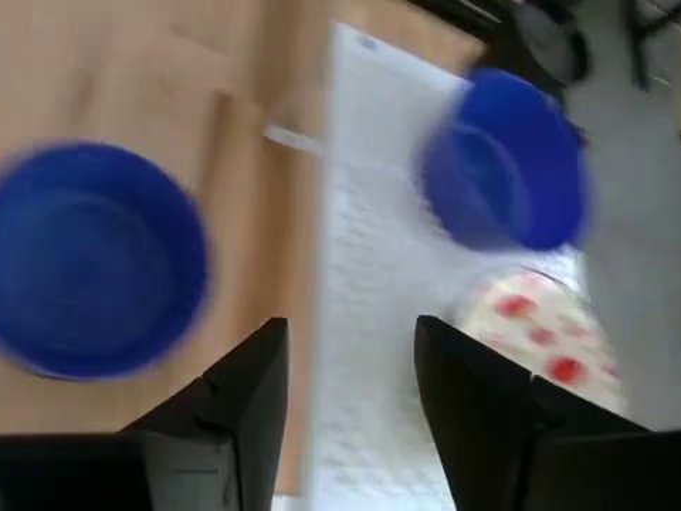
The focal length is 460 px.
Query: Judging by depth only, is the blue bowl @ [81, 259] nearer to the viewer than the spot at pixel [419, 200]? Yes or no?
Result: Yes
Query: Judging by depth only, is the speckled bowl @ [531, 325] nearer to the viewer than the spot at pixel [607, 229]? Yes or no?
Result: Yes
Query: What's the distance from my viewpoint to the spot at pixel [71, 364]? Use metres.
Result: Somewhere near 0.21 metres.
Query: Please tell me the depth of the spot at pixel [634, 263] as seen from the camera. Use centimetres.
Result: I'd say 230 centimetres.
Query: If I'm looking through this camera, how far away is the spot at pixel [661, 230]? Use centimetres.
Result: The spot at pixel [661, 230] sits about 251 centimetres away.
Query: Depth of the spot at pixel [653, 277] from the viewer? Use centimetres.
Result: 234 centimetres.
